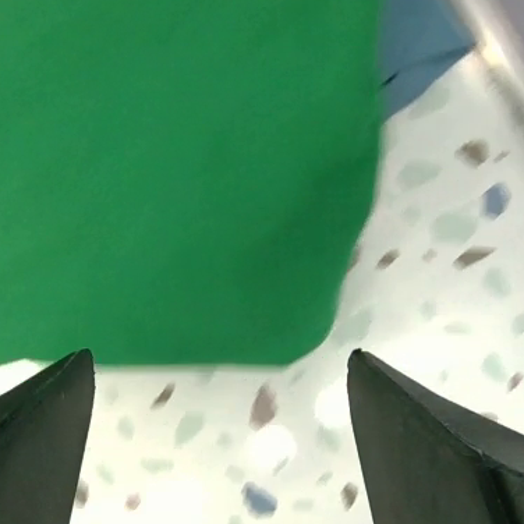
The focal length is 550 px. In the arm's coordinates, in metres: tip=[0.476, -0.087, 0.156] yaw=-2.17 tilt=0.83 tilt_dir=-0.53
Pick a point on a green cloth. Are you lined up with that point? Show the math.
Green cloth: pixel (155, 124)
Where the gripper would land if lowered vertically: (238, 328)
Offset right in the image: about -0.031 m
Offset up in the image: about 0.082 m
Image right, in the arm's axes = (cos(yaw), sin(yaw)) = (cos(-2.17), sin(-2.17)) = (-0.564, -0.826)
Image up, in the arm's axes = (-sin(yaw), cos(yaw)) = (0.826, -0.564)
Move = offset right * image right + offset up * image up = -0.031 * (-0.564, -0.826) + 0.082 * (0.826, -0.564) = (0.085, -0.021) m
Target = tip + move = (0.476, -0.087) + (0.085, -0.021) = (0.561, -0.108) m
Distance to move = sqrt(0.085^2 + (-0.021)^2) = 0.088 m
Lined up (within 0.02 m)? 0.088 >= 0.02, so no
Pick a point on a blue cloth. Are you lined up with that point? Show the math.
Blue cloth: pixel (425, 36)
Where the gripper would land if lowered vertically: (238, 328)
Offset right in the image: about 0.085 m
Offset up in the image: about 0.136 m
Image right, in the arm's axes = (cos(yaw), sin(yaw)) = (cos(-2.17), sin(-2.17)) = (-0.564, -0.826)
Image up, in the arm's axes = (-sin(yaw), cos(yaw)) = (0.826, -0.564)
Move = offset right * image right + offset up * image up = 0.085 * (-0.564, -0.826) + 0.136 * (0.826, -0.564) = (0.064, -0.147) m
Target = tip + move = (0.476, -0.087) + (0.064, -0.147) = (0.540, -0.234) m
Distance to move = sqrt(0.064^2 + (-0.147)^2) = 0.160 m
Lined up (within 0.02 m)? 0.160 >= 0.02, so no
